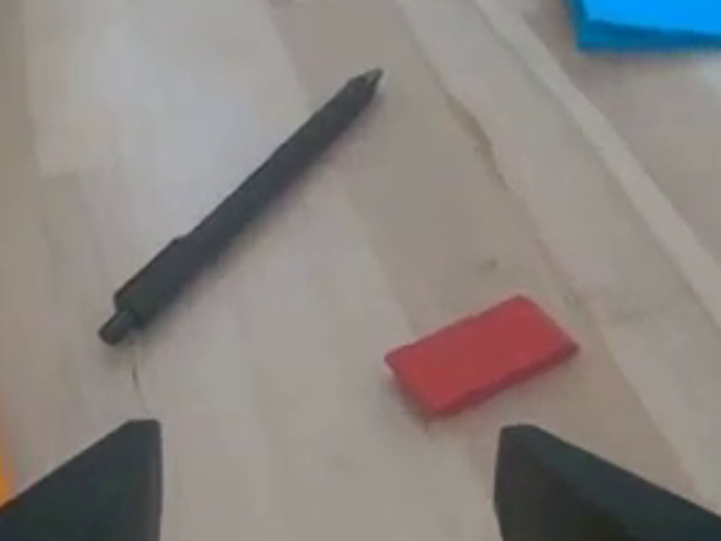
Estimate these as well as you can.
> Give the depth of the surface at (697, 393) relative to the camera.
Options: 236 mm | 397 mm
236 mm
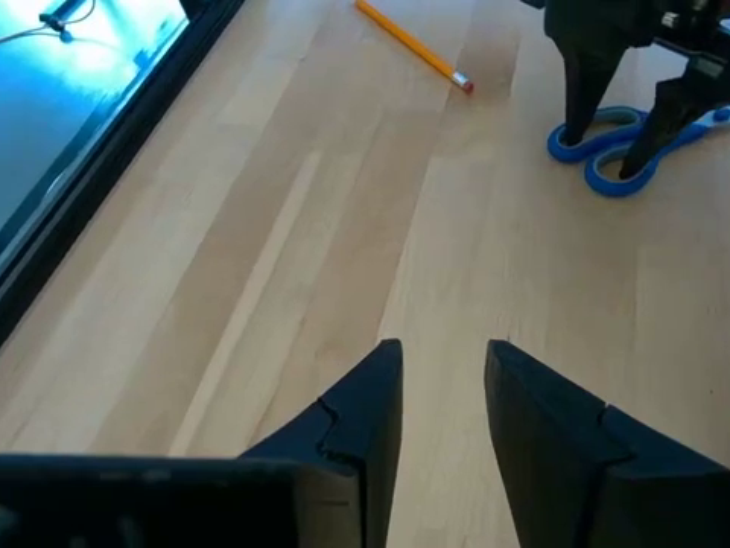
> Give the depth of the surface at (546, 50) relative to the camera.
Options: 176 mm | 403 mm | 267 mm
403 mm
